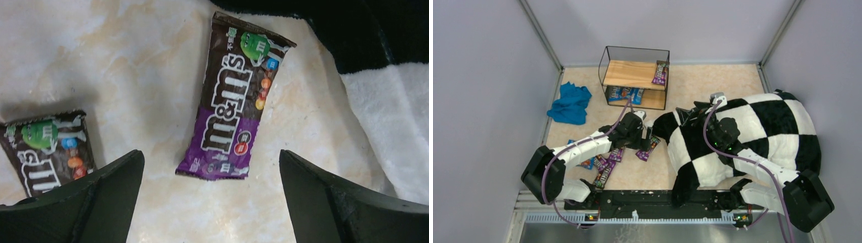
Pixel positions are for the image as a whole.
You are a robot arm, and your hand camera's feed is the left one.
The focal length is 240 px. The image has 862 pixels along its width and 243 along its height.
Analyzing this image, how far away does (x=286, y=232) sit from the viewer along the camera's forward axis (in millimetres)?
252

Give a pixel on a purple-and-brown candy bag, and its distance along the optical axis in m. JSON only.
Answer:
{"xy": [232, 98], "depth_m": 0.171}

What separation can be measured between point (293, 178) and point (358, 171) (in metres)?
0.17

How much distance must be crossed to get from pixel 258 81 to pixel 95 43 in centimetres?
11.5

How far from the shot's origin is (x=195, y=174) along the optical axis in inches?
7.57

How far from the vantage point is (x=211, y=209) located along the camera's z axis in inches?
8.68

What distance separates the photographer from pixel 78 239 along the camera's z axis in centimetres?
7.6

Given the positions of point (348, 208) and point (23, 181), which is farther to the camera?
point (23, 181)

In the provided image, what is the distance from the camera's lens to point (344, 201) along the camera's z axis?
0.08 metres

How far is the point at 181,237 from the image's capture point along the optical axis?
222 millimetres

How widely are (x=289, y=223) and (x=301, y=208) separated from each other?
0.505 feet

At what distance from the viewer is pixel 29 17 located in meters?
0.14

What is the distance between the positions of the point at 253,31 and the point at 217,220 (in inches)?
6.69

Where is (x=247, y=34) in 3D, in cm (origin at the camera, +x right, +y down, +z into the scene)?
(2.3, -6.0, 16.7)

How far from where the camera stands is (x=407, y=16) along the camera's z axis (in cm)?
12.4

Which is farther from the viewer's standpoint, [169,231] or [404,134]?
[169,231]

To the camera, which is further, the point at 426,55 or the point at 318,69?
the point at 318,69

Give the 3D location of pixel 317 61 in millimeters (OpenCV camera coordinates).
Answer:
(86, -50, 201)
